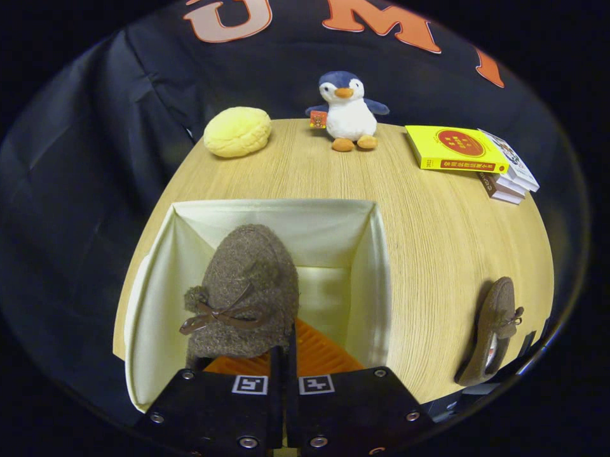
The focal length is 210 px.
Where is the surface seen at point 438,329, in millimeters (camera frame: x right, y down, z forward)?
(220, 178, 242)

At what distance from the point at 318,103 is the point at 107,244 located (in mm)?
965

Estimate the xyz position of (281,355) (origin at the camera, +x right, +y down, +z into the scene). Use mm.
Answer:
(-10, 75, 87)

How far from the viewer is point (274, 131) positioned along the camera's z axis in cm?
52.8

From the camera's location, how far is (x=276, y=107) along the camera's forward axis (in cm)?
62.5

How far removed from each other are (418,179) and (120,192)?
3.237 feet

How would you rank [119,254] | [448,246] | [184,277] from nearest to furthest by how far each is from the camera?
[184,277] < [448,246] < [119,254]

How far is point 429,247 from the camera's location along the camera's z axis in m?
0.32

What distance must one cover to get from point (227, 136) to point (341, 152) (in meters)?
0.26

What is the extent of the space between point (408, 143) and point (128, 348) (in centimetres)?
69.0

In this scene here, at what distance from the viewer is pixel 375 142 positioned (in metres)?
0.43

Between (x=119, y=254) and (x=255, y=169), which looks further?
(x=119, y=254)

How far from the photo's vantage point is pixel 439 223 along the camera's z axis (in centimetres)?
34.2

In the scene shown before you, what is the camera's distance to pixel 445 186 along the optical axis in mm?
385

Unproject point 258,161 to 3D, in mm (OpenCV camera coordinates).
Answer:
(-107, -184, 462)

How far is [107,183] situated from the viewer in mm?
493

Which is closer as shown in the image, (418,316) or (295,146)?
(418,316)

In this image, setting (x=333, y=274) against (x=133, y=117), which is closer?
(x=333, y=274)

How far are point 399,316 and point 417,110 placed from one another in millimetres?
669

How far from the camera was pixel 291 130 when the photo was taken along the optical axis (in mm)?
521

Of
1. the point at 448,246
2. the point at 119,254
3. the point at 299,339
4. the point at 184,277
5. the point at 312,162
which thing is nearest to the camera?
the point at 299,339

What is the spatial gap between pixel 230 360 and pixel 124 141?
3.006 ft

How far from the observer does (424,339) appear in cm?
23.8
